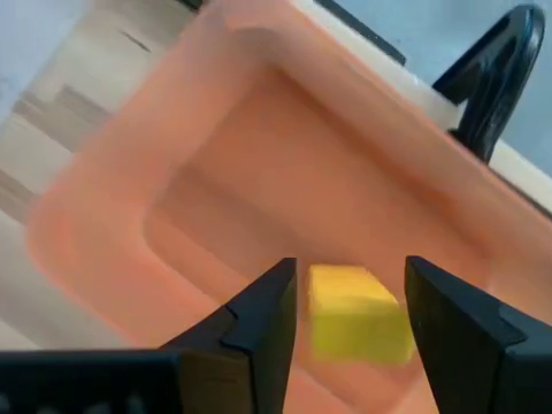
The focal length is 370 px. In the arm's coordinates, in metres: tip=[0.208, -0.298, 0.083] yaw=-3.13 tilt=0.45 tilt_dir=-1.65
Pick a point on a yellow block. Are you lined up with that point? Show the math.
Yellow block: pixel (360, 323)
Spot straight below the gripper: (331, 256)
Error right in the picture ≈ 0.001 m
Error up in the picture ≈ -0.014 m
Picture right, in the arm's axes = (cos(yaw), sin(yaw)) = (cos(-3.13), sin(-3.13)) = (-1.000, -0.012)
Picture up, in the arm's axes = (-sin(yaw), cos(yaw)) = (0.012, -1.000)
Move = error right × picture right + error up × picture up = 0.001 × (-1.000, -0.012) + (-0.014) × (0.012, -1.000) = (-0.001, 0.014) m
Target = tip + move = (0.208, -0.298) + (-0.001, 0.014) = (0.207, -0.284) m
Length of the move = √((-0.001)² + 0.014²) = 0.014 m
Lined up (within 0.02 m)? 0.014 < 0.02, so yes
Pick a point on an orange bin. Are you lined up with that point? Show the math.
Orange bin: pixel (275, 154)
Spot straight below the gripper: (331, 256)
Error right in the picture ≈ -0.030 m
Error up in the picture ≈ 0.054 m
Picture right, in the arm's axes = (cos(yaw), sin(yaw)) = (cos(-3.13), sin(-3.13)) = (-1.000, -0.012)
Picture up, in the arm's axes = (-sin(yaw), cos(yaw)) = (0.012, -1.000)
Move = error right × picture right + error up × picture up = -0.030 × (-1.000, -0.012) + 0.054 × (0.012, -1.000) = (0.031, -0.054) m
Target = tip + move = (0.208, -0.298) + (0.031, -0.054) = (0.239, -0.352) m
Length of the move = √(0.031² + (-0.054)²) = 0.062 m
Lined up (within 0.02 m)? 0.062 ≥ 0.02, so no
